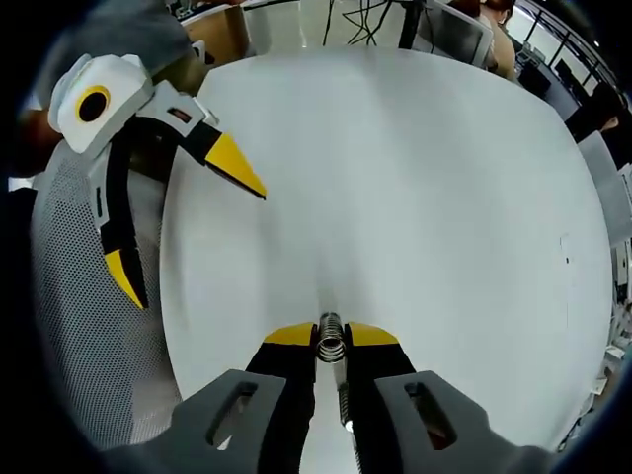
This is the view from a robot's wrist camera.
> Which is at a greater distance from the camera, the spring @ (331, 339) or pixel (441, 159)?
pixel (441, 159)
> camera to pixel (268, 89) longer than camera to pixel (239, 297)?
yes
> Which is at a greater distance from the camera, pixel (424, 106) or pixel (313, 171)?
pixel (424, 106)
> Tell me the distance from the viewpoint to pixel (437, 327). In centimetres, please. No need to be exact. Say it as you would aloud.
sixteen centimetres
> I'd like the distance from the camera to pixel (386, 329). In centimetres, please. No need to be exact. Say it as you would aloud.
sixteen centimetres
> how far is it the spring @ (331, 339) to pixel (313, 171)
In centimetres, please. No need to be exact. Say it as you would aloud.
sixteen centimetres
